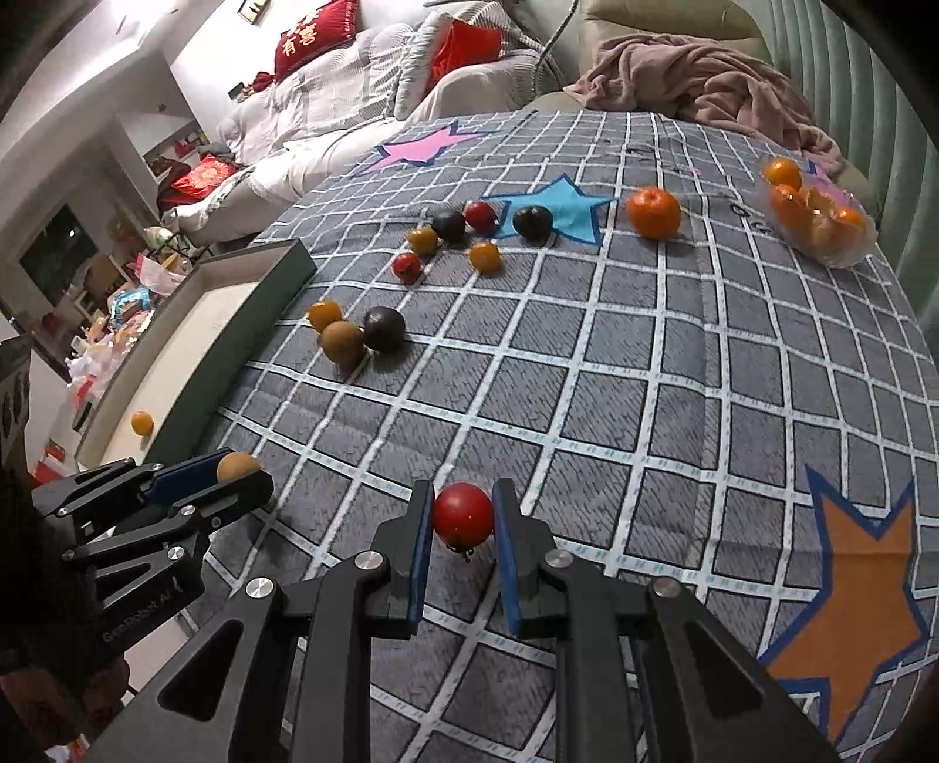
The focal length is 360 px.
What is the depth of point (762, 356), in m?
0.140
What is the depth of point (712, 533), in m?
0.108
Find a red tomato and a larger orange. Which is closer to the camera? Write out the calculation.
Red tomato: at (464, 515), depth ≈ 10.8 cm
Larger orange: at (653, 210), depth ≈ 18.8 cm
Compare the depths: 10.8 < 18.8
Answer: red tomato
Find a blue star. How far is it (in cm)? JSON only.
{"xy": [572, 208], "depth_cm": 23.8}
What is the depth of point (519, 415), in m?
0.162
